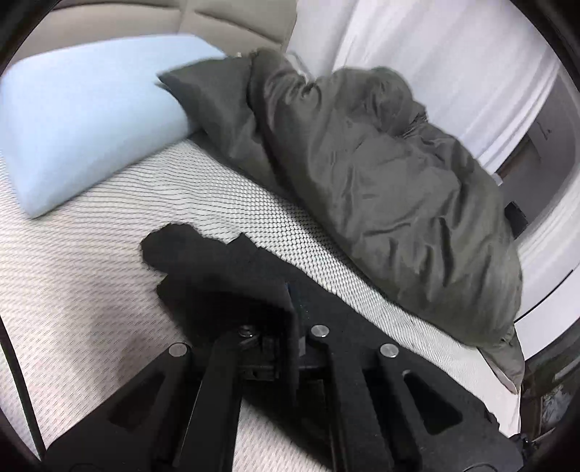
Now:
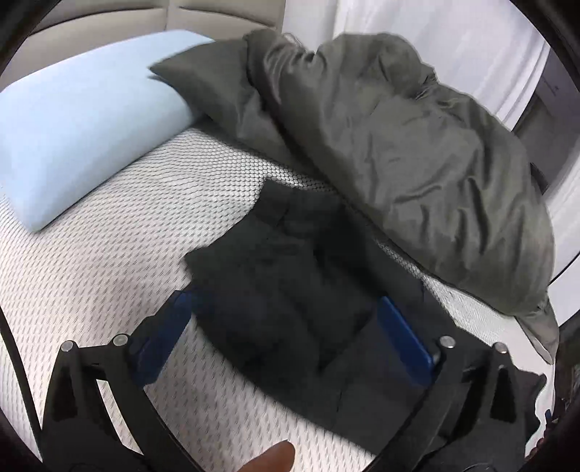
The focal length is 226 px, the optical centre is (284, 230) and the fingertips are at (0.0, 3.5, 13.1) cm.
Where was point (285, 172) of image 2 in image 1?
[268, 194]
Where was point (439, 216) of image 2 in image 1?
[406, 250]
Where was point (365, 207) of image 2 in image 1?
[336, 236]
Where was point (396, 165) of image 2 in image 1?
[371, 201]
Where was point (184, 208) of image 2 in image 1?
[173, 218]
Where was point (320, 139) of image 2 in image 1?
[303, 171]
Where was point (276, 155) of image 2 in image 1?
[261, 178]
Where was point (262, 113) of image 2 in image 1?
[255, 136]
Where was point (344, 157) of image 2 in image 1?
[323, 189]
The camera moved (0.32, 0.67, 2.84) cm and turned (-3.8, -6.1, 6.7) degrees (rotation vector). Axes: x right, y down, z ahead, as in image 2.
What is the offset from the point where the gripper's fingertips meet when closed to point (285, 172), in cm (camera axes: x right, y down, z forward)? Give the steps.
Same point in image 1: (268, 194)
Lens distortion: small
With the camera's turn undone = (268, 194) rotated by (3.8, 6.1, -6.7) degrees = (287, 179)
Parallax in y = 179 - 172 = 7 px, too small to triangulate
Depth ≈ 33.1 cm
Right of the camera ≈ 0.2 cm
Down from the camera ≈ -8.7 cm
Offset = (right, down, depth) - fingertips = (0.2, -8.7, 33.1) - (0.0, 3.5, 13.1) = (0.2, -12.2, 20.0) cm
Between the fingers? no
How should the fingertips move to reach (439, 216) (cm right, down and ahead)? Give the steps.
Same point in image 1: (406, 250)
Lens distortion: too large to triangulate
Depth ≈ 26.3 cm
Right of the camera ≈ 21.9 cm
Down from the camera ≈ -2.0 cm
Offset = (right, down, depth) - fingertips = (21.9, -2.0, 26.3) - (0.0, 3.5, 13.1) = (21.9, -5.5, 13.2) cm
Between the fingers? no
